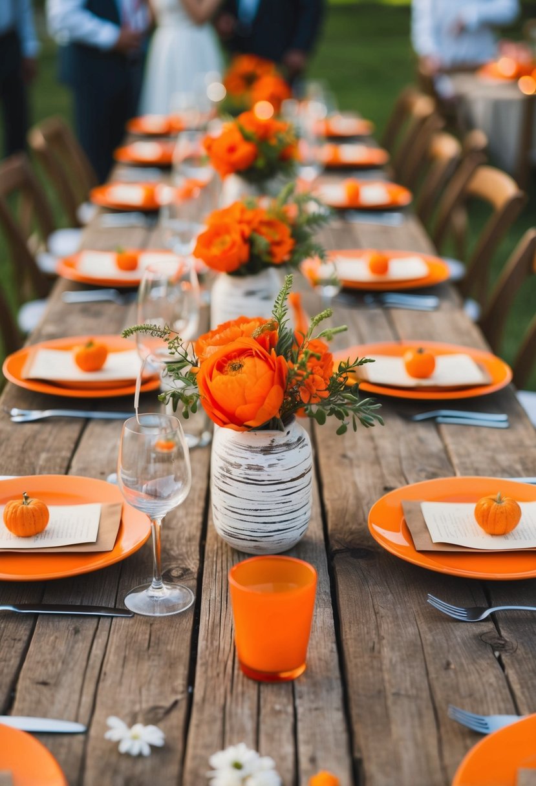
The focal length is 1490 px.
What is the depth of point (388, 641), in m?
1.56
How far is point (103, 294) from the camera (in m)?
2.66
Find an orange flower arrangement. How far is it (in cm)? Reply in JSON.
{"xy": [264, 372], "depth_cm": 157.1}
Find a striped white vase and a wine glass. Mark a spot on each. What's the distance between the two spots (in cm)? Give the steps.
Striped white vase: at (261, 487), depth ≈ 165.6 cm
Wine glass: at (155, 498), depth ≈ 155.4 cm
Difference across the image ≈ 11.0 cm
Depth difference = 165.6 - 155.4 = 10.2 cm
Distance = √(difference across the image² + depth difference²) = √(11.0² + 10.2²) = 15.0 cm
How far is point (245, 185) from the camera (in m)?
2.99
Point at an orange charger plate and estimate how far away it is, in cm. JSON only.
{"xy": [432, 393], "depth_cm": 211.3}
